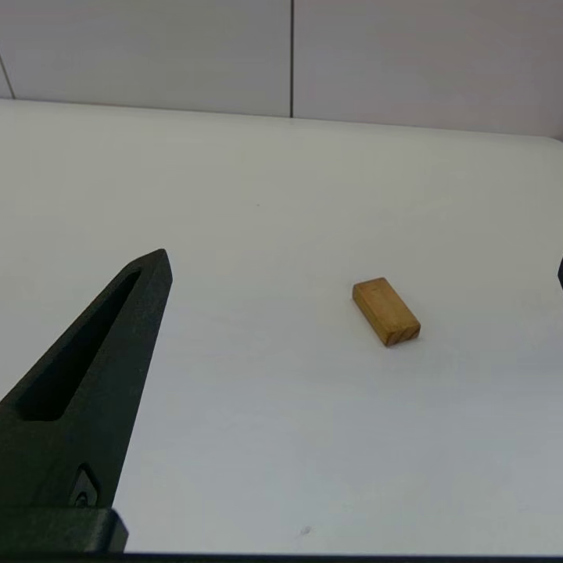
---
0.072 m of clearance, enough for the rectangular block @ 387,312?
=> yes
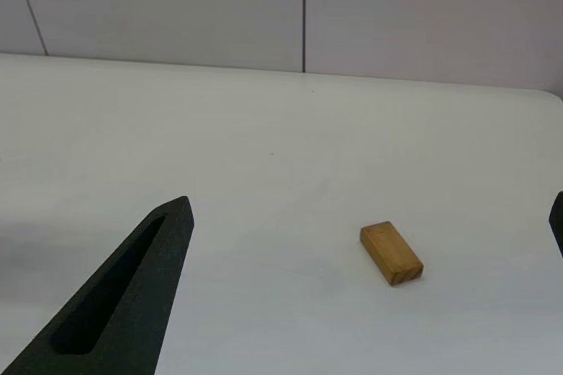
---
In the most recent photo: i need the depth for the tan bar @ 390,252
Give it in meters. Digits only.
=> 0.369
